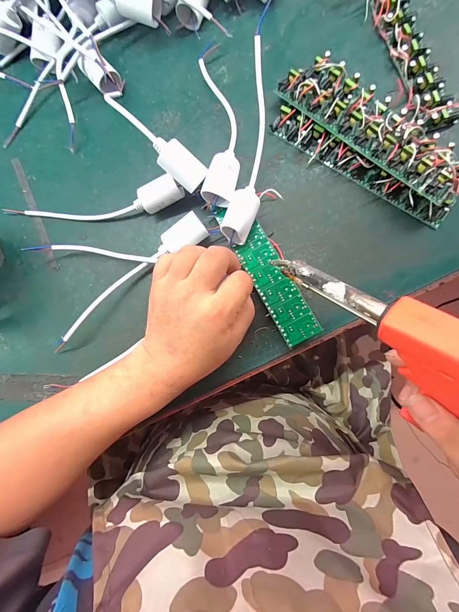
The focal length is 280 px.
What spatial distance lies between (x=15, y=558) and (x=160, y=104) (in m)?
0.441

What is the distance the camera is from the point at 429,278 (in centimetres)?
27.9

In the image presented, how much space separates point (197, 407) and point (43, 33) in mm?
473

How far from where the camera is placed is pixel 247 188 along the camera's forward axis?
271 millimetres

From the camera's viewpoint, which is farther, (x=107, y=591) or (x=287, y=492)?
(x=287, y=492)

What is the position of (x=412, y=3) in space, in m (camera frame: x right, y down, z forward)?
(0.205, -0.338, 0.309)

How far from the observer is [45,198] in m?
0.323

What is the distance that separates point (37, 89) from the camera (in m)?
0.326

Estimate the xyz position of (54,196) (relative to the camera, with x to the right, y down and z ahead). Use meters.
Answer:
(-0.204, -0.128, 0.322)

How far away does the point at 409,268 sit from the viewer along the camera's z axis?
0.919ft

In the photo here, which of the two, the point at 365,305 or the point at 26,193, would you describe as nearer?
the point at 365,305

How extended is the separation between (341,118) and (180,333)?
26.9cm

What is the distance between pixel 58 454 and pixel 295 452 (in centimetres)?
21.0

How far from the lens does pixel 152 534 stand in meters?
0.192

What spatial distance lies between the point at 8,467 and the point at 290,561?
216 millimetres

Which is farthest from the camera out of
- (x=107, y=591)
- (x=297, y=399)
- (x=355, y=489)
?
(x=297, y=399)

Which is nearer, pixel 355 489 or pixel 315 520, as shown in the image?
pixel 315 520

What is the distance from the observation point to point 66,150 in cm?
32.5

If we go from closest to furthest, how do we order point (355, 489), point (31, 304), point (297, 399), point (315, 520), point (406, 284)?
point (315, 520), point (355, 489), point (406, 284), point (31, 304), point (297, 399)

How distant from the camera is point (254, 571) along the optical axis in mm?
166

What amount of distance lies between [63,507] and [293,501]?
0.315 m

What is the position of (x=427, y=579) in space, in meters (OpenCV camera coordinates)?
(0.125, 0.173, 0.174)

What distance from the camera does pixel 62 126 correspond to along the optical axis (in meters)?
0.329
